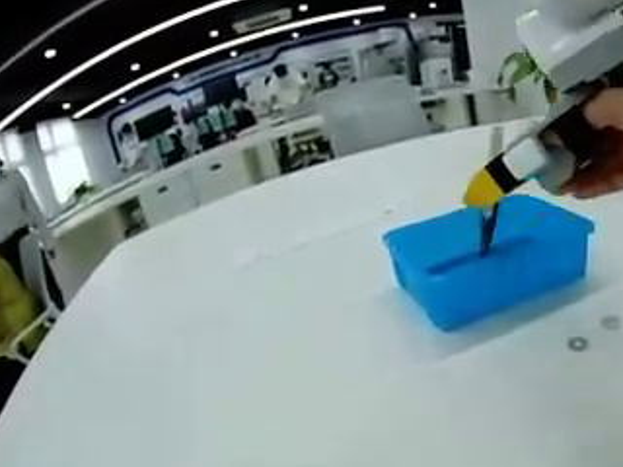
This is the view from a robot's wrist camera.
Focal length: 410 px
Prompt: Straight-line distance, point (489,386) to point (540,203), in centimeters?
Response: approx. 22.2 centimeters

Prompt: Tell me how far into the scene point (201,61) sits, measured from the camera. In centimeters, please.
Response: approx. 517.3 centimeters

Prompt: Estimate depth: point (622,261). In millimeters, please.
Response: approx. 314 millimeters

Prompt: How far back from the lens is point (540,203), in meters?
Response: approx. 0.372 meters

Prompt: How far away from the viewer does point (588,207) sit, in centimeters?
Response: approx. 44.7 centimeters

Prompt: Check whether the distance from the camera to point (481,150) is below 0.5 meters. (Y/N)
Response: N

